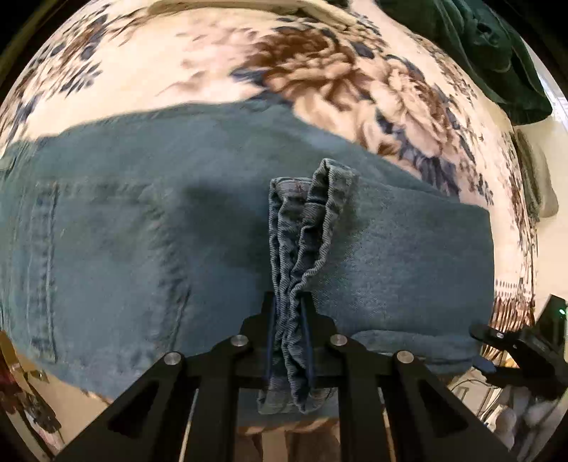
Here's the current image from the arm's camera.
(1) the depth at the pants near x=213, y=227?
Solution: The pants near x=213, y=227 sits 136 millimetres from the camera.
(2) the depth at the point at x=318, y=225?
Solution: The point at x=318, y=225 sits 128 millimetres from the camera.
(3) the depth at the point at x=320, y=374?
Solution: The point at x=320, y=374 sits 67 millimetres from the camera.
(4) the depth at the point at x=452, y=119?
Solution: The point at x=452, y=119 sits 244 millimetres from the camera.
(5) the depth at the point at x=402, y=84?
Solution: The point at x=402, y=84 sits 220 millimetres from the camera.
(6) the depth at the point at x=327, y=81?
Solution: The point at x=327, y=81 sits 182 millimetres from the camera.
